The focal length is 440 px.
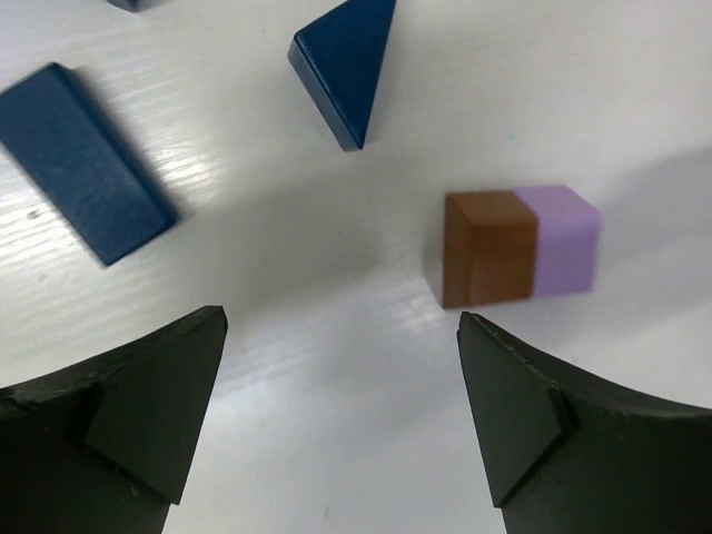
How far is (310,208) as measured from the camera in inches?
6.84

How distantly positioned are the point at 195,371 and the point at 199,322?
0.56 inches

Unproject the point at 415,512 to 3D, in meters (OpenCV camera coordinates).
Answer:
(0.031, 0.124, 0.224)

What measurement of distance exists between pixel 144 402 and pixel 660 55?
0.242m

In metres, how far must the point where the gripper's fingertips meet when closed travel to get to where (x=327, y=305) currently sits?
0.036

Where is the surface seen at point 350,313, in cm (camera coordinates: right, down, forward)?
(-0.2, 1.8, 18.9)

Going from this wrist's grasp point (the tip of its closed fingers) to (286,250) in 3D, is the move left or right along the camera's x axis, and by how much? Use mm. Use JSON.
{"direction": "left", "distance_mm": 22}

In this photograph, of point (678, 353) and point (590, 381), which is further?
point (678, 353)

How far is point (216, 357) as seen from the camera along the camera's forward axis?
0.476ft

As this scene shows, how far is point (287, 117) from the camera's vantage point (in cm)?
16.4

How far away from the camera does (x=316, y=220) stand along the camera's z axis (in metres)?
0.175

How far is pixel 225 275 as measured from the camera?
172mm

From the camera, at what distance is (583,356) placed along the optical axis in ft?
0.736

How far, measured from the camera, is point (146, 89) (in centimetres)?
15.1

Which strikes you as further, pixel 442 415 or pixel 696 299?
pixel 696 299

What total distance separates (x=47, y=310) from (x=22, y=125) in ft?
0.219

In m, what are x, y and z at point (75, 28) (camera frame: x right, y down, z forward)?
(-0.092, -0.080, 0.142)

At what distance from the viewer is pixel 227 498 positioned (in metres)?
0.196

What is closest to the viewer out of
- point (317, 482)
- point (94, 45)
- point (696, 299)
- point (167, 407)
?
point (167, 407)

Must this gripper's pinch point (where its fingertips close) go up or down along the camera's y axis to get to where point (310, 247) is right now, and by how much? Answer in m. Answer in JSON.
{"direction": "up", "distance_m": 0.026}

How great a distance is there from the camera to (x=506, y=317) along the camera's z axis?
0.207m

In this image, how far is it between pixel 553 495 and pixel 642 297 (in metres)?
0.186

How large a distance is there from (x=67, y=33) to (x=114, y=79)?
1.8 cm

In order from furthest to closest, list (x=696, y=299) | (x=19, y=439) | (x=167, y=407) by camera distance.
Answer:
(x=696, y=299)
(x=167, y=407)
(x=19, y=439)

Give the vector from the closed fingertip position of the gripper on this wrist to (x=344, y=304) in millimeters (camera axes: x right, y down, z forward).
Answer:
(1, -3, 37)

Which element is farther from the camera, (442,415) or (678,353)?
(678,353)

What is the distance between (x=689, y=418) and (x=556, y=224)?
13.8 centimetres
